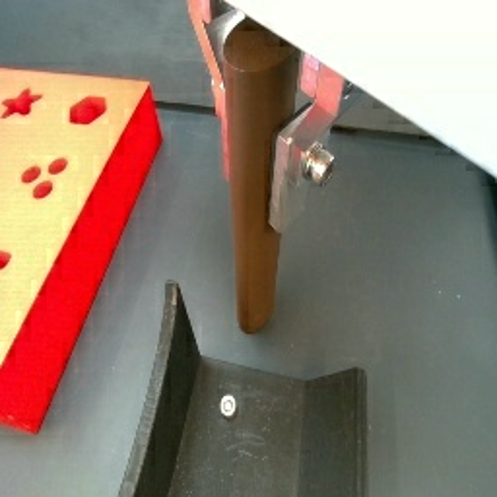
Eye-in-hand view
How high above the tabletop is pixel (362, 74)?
16.3 centimetres

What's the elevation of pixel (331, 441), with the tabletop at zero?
2.5 centimetres

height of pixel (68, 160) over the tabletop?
5.0 centimetres

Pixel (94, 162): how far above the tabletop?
5.0 centimetres

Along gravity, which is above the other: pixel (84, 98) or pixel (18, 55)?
pixel (84, 98)

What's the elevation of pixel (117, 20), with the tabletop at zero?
5.5 centimetres

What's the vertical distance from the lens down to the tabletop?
20.1 centimetres

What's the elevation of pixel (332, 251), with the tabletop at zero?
0.0 centimetres

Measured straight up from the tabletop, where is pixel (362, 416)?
3.7 centimetres

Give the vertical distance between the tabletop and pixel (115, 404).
0.0 centimetres

